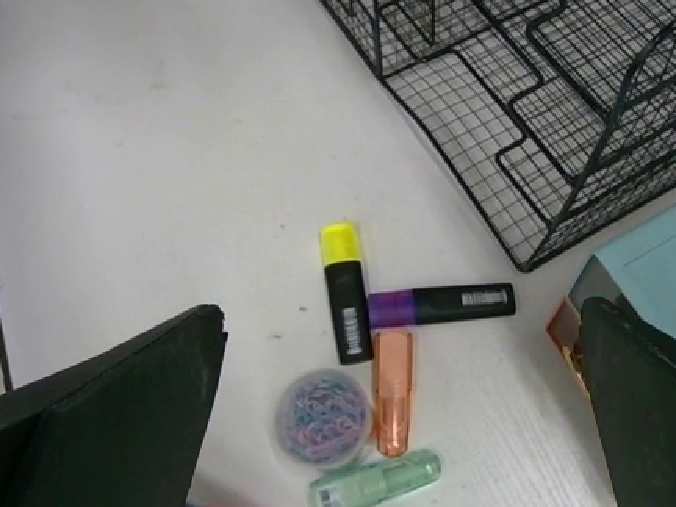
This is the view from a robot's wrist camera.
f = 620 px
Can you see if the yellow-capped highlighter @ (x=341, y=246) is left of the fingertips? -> Yes.
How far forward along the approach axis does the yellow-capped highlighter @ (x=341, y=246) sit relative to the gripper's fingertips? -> Approx. 206 mm.
